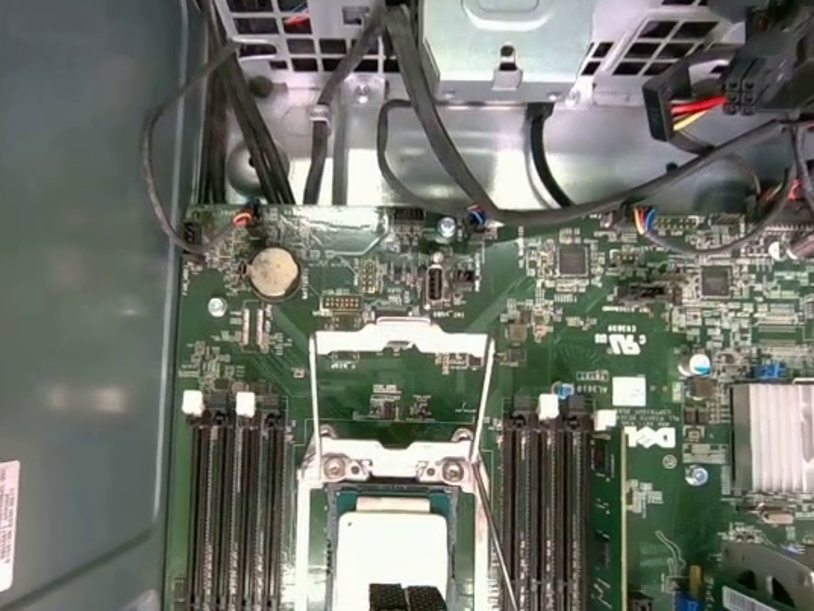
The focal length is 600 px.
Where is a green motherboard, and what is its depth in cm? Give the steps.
Location: (379, 361)
Edge pixels: (171, 448), (765, 463)
Apparent size = sqrt((765 - 171)^2 + (463 - 448)^2) = 594 px
Real size ≈ 23.1 cm
Distance = focal length * real size / apparent size = 600 * 23.1 / 594 = 23.3 cm
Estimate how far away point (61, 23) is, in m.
0.16
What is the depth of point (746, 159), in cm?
24.5
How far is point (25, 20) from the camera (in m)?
0.14
